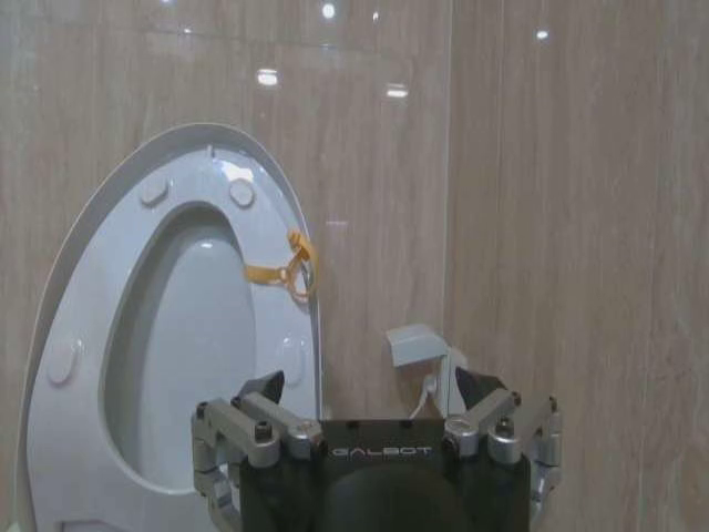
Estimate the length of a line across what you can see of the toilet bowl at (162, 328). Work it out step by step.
True span: about 35.9 cm
Endpoints: (36, 328), (318, 328)
Span in the image = 318 - 36 = 282 px
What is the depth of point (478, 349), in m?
0.665
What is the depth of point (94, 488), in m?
0.455
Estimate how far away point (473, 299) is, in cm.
69.1
